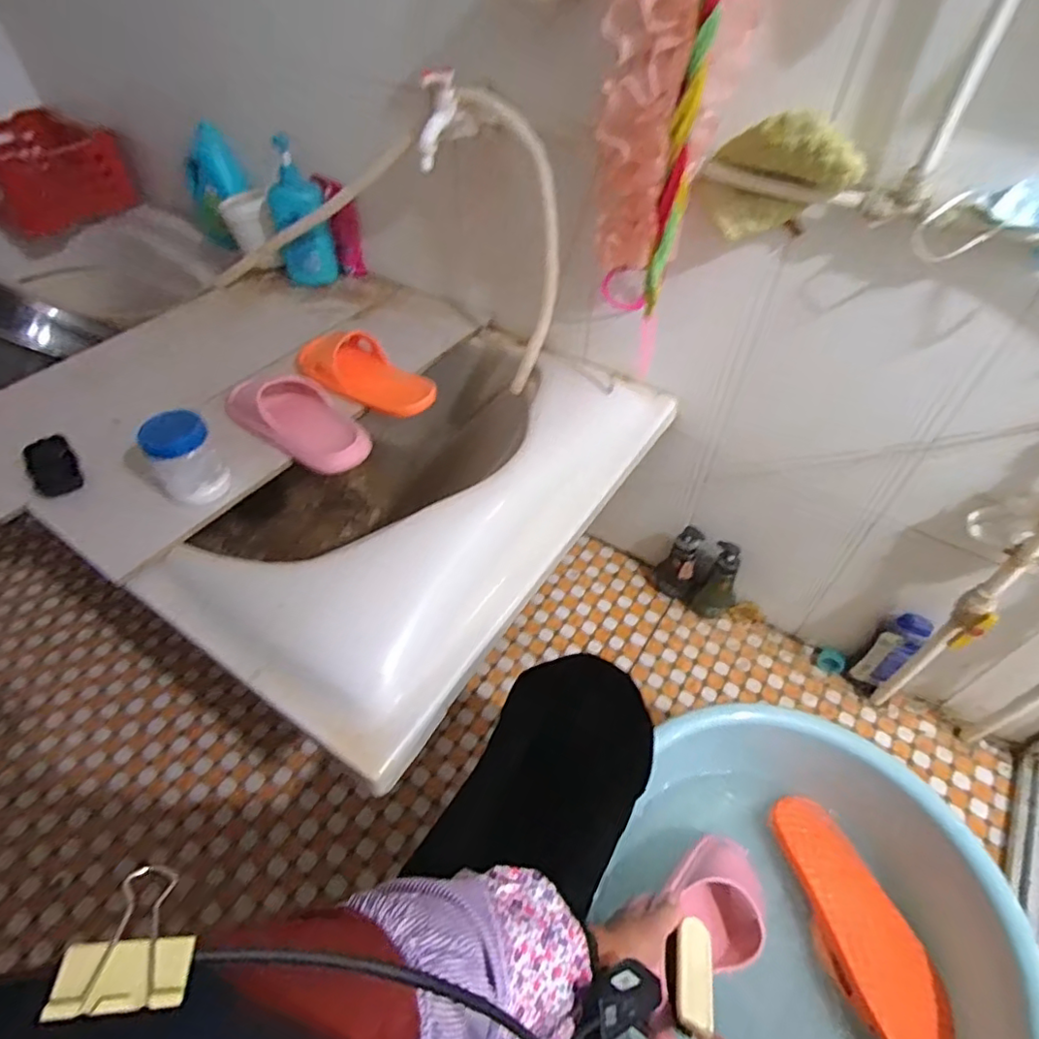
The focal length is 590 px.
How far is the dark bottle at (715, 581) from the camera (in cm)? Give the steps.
Opposite edges: (737, 546), (703, 617)
Real span ≈ 14.6 cm
Apparent span = √((737 − 703)² + (617 − 546)²) = 79 px
Depth = focal length × real span / apparent span = 590 × 14.6 / 79 = 109.0 cm
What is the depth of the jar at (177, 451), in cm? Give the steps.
Opposite edges: (161, 412), (204, 504)
Real span ≈ 12.3 cm
Apparent span = √((204 − 161)² + (504 − 412)²) = 102 px
Depth = focal length × real span / apparent span = 590 × 12.3 / 102 = 71.1 cm
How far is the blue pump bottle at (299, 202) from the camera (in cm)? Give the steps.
Opposite edges: (279, 133), (314, 288)
Real span ≈ 28.5 cm
Apparent span = √((314 − 279)² + (288 − 133)²) = 159 px
Depth = focal length × real span / apparent span = 590 × 28.5 / 159 = 105.8 cm
